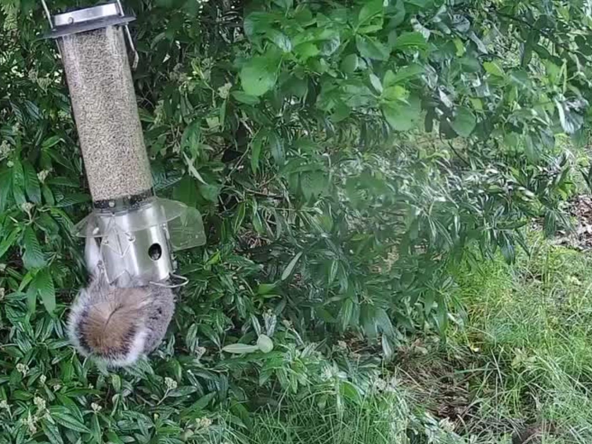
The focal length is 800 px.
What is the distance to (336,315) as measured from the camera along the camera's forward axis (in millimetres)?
2035

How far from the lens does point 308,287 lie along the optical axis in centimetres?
205

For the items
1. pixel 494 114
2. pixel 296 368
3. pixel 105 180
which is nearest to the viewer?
pixel 105 180

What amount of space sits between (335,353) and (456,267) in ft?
1.31

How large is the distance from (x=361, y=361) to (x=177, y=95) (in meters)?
0.95

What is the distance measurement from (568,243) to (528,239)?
0.37 meters

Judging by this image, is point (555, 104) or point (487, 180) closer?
point (555, 104)

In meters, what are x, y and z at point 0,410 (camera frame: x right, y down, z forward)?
(-0.63, 0.40, 1.70)

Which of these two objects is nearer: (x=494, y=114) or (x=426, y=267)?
(x=494, y=114)

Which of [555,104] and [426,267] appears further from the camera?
[426,267]

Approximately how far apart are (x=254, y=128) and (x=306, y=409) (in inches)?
27.7

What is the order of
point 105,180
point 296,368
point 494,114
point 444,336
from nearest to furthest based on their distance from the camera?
point 105,180 < point 494,114 < point 296,368 < point 444,336

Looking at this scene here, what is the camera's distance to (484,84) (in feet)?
5.00

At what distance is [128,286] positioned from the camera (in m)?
1.22

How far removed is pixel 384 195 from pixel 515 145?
307 millimetres

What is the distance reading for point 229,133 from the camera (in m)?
1.72

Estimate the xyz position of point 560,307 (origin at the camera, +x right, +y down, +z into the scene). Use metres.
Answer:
(0.85, 0.27, 2.56)

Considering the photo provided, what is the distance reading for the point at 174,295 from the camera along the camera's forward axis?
1.59 meters

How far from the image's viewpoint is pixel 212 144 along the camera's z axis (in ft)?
5.83

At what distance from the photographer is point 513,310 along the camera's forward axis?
2.53 meters

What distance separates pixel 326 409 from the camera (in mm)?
1922

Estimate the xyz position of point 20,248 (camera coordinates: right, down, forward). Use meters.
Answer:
(-0.58, 0.06, 1.67)

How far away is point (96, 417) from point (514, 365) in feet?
3.98
